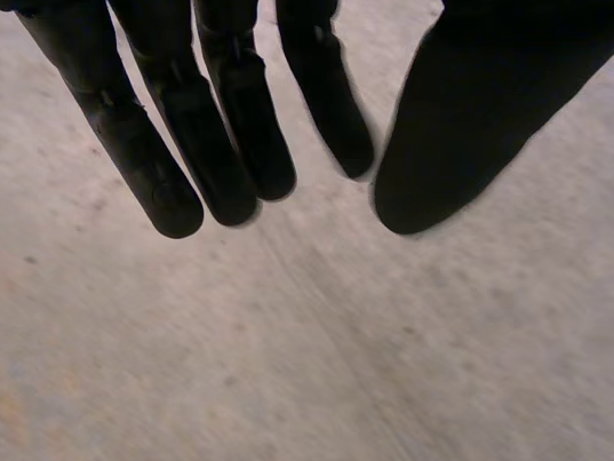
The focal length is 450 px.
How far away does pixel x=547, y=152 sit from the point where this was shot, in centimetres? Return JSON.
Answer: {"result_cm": 67.6}
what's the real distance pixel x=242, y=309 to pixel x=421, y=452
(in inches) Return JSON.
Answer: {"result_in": 10.0}
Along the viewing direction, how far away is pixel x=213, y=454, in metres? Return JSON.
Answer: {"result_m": 0.466}
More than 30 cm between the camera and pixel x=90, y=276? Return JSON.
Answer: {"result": true}
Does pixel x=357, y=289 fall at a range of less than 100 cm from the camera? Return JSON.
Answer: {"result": true}
